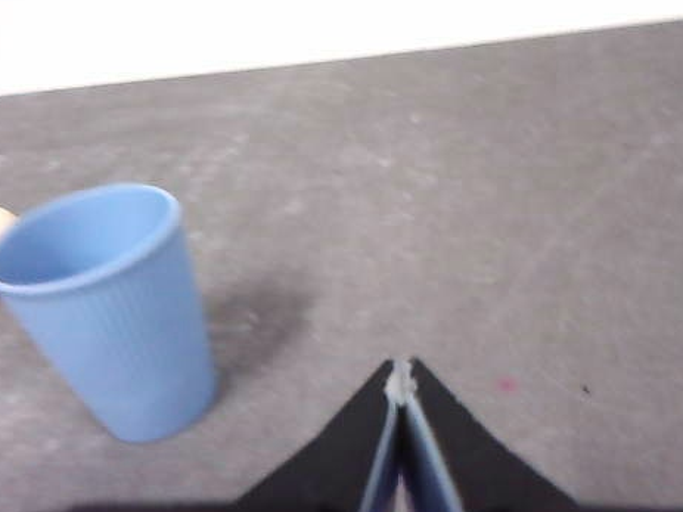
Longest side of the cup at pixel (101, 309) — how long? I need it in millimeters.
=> 120
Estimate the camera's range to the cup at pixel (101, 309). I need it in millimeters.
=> 268
